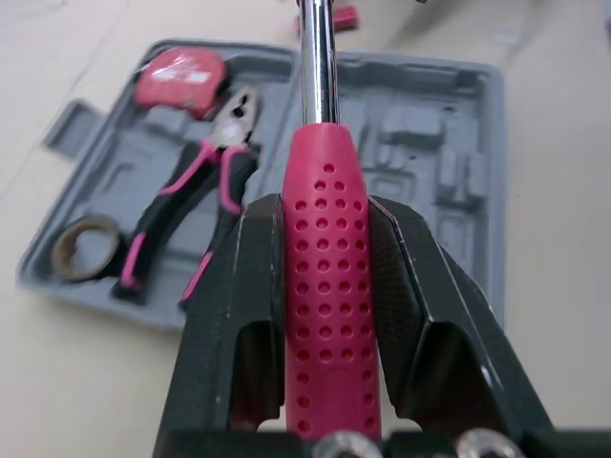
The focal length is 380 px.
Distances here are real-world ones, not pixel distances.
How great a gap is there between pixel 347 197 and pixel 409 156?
143 millimetres

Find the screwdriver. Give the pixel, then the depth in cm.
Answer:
(329, 286), 8.2 cm

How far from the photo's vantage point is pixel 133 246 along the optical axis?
196mm

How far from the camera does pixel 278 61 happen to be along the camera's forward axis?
0.259 m

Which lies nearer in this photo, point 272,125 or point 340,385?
point 340,385

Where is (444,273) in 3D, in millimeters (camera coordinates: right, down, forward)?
(23, 7, 63)

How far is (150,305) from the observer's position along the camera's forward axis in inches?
7.81

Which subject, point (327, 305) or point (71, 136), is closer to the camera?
point (327, 305)

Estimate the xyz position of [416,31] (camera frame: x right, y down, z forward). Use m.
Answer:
(0.085, -0.153, 0.285)

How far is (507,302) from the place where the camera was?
0.593ft

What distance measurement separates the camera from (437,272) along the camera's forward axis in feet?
0.207

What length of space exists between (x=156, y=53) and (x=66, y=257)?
15.5cm

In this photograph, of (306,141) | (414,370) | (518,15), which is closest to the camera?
(414,370)

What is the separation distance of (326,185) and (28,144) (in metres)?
0.310

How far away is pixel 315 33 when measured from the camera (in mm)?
104

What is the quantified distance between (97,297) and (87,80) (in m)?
0.226

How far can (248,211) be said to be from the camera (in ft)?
0.262

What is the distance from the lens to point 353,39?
0.290m
